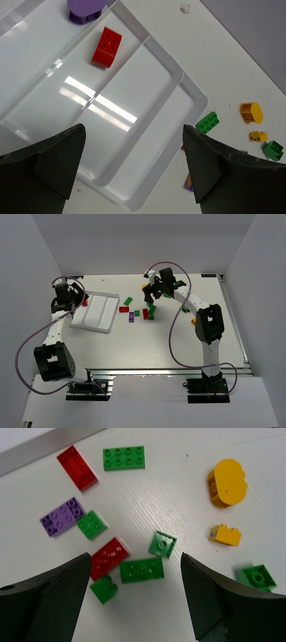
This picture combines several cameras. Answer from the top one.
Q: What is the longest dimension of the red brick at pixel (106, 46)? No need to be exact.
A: 6 cm, roughly.
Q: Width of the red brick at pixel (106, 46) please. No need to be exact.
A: Something like 3 cm.
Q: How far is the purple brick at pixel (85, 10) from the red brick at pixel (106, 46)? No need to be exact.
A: About 7 cm, straight-line.
